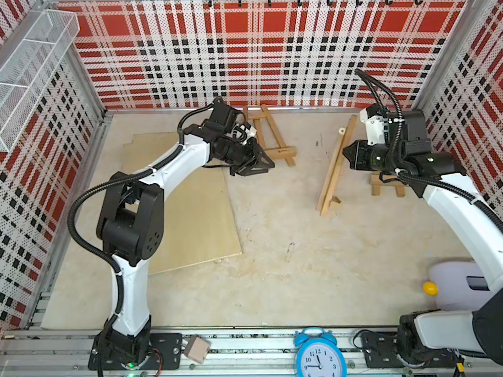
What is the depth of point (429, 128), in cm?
121.4
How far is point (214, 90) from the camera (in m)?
1.24
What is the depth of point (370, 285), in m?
0.85
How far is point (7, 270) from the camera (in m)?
0.79
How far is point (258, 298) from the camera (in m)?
0.83
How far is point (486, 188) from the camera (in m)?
0.93
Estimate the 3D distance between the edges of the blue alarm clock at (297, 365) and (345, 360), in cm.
10.1
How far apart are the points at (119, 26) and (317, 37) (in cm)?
60.9
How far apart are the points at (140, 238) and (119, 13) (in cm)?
71.9
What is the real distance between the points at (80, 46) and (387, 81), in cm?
104.1
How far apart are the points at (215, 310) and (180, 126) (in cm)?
45.5
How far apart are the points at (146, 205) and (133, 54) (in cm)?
72.1
